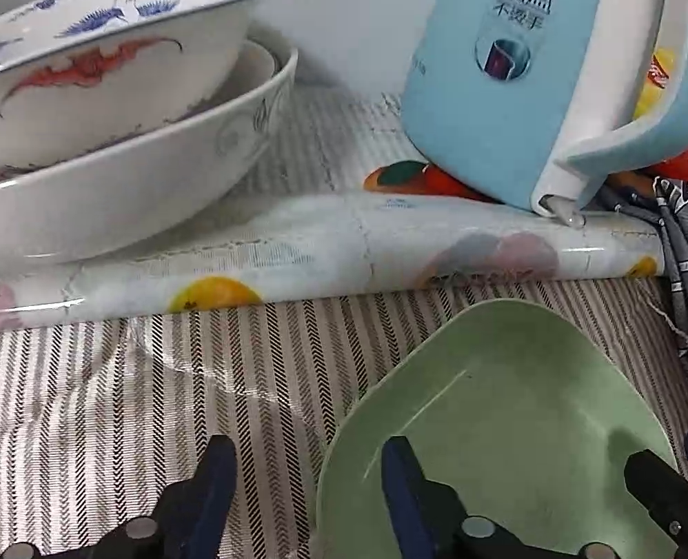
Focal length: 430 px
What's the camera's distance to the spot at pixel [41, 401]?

Maybe 13.4 cm.

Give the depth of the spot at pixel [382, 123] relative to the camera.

28.1 cm.

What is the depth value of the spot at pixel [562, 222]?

Somewhere near 21.1 cm.

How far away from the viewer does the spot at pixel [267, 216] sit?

Around 18.9 cm.

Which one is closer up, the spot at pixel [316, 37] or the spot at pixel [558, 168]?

The closer one is the spot at pixel [558, 168].

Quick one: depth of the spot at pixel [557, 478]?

It's about 15.2 cm away.

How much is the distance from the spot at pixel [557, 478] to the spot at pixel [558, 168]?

15.4 cm or so.

